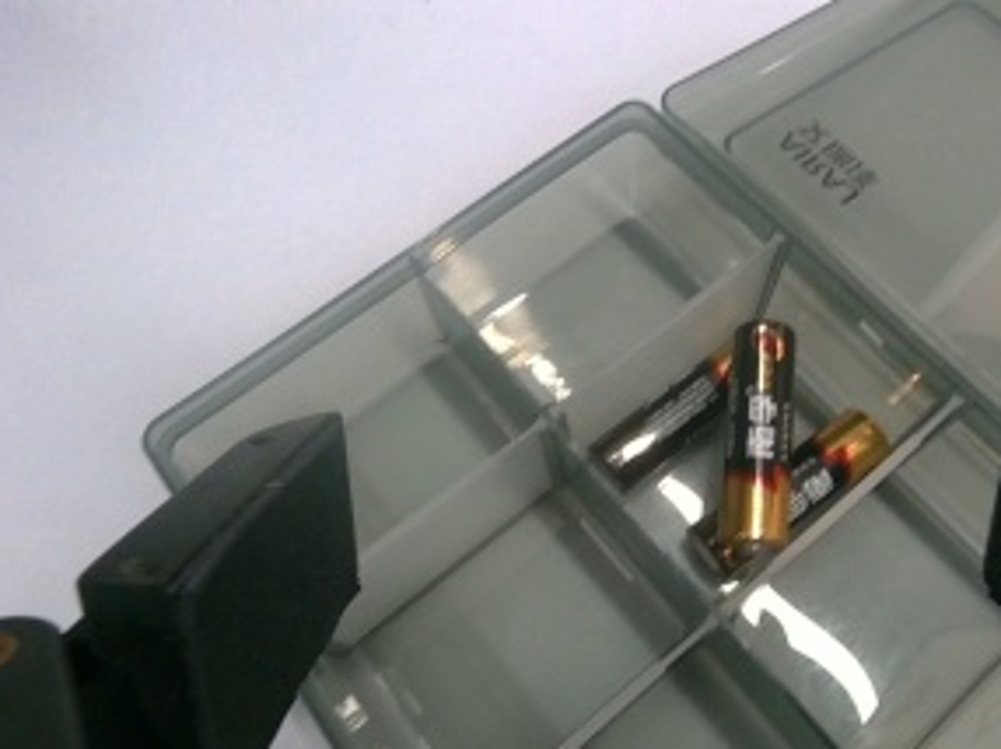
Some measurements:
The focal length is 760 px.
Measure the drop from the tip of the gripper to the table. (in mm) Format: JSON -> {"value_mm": 72}
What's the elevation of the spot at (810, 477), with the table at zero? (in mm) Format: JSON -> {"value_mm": 17}
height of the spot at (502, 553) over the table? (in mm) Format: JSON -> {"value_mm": 0}
